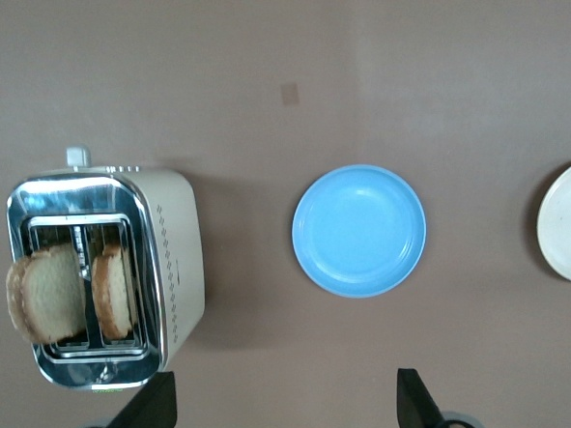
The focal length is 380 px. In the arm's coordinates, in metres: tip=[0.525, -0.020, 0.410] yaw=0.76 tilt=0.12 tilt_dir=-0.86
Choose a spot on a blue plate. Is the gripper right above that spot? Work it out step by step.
Blue plate: at (359, 217)
Spot straight below the gripper: (307, 222)
Gap right in the image ≈ 0.080 m
Gap up in the image ≈ 0.004 m
Image right, in the arm's axes = (cos(yaw), sin(yaw)) = (cos(0.76), sin(0.76)) = (0.725, 0.689)
Image up, in the arm's axes = (-sin(yaw), cos(yaw)) = (-0.689, 0.725)
Move = gap right · image right + gap up · image up = 0.080 · (0.725, 0.689) + 0.004 · (-0.689, 0.725) = (0.055, 0.058) m
Target = tip + move = (0.525, -0.020) + (0.055, 0.058) = (0.580, 0.038) m
Length of the move = √(0.055² + 0.058²) = 0.080 m
Lined up (within 0.02 m)? 0.080 ≥ 0.02, so no
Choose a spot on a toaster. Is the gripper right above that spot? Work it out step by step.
Toaster: at (87, 207)
Spot straight below the gripper: (307, 222)
Gap right in the image ≈ -0.223 m
Gap up in the image ≈ 0.048 m
Image right, in the arm's axes = (cos(yaw), sin(yaw)) = (cos(0.76), sin(0.76)) = (0.725, 0.689)
Image up, in the arm's axes = (-sin(yaw), cos(yaw)) = (-0.689, 0.725)
Move = gap right · image right + gap up · image up = -0.223 · (0.725, 0.689) + 0.048 · (-0.689, 0.725) = (-0.195, -0.119) m
Target = tip + move = (0.525, -0.020) + (-0.195, -0.119) = (0.330, -0.139) m
Length of the move = √((-0.195)² + (-0.119)²) = 0.228 m
Lined up (within 0.02 m)? 0.228 ≥ 0.02, so no
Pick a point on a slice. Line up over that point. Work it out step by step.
Slice: at (45, 294)
Spot straight below the gripper: (307, 222)
Gap right in the image ≈ -0.265 m
Gap up in the image ≈ -0.038 m
Image right, in the arm's axes = (cos(yaw), sin(yaw)) = (cos(0.76), sin(0.76)) = (0.725, 0.689)
Image up, in the arm's axes = (-sin(yaw), cos(yaw)) = (-0.689, 0.725)
Move = gap right · image right + gap up · image up = -0.265 · (0.725, 0.689) + (-0.038) · (-0.689, 0.725) = (-0.166, -0.210) m
Target = tip + move = (0.525, -0.020) + (-0.166, -0.210) = (0.359, -0.230) m
Length of the move = √((-0.166)² + (-0.210)²) = 0.268 m
Lined up already (within 0.02 m)? 0.268 ≥ 0.02, so no
